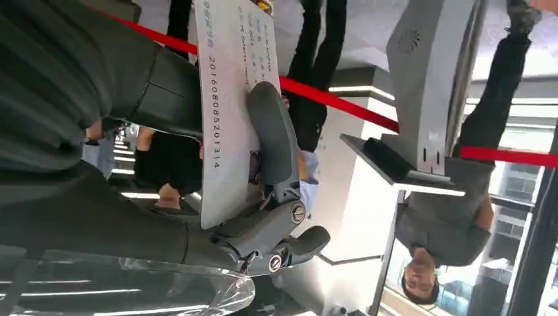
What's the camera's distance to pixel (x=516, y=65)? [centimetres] 157.4
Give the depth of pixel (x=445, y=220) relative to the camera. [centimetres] 166.3
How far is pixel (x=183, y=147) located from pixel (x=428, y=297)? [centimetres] 171.0
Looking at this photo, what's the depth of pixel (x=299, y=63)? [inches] 69.7
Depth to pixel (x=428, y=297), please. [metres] 1.658
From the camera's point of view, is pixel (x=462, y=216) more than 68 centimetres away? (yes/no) yes
